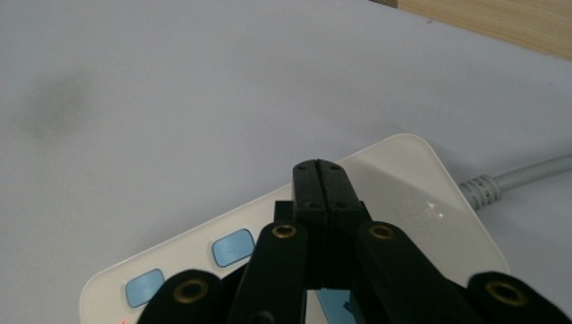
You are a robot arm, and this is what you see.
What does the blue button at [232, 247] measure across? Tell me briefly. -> 11 mm or so.
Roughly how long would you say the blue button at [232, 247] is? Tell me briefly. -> Around 17 mm, longest side.
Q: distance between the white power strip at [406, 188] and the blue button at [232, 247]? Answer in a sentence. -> That's roughly 76 mm.
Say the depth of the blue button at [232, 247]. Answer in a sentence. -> The camera is 123 mm from the blue button at [232, 247].
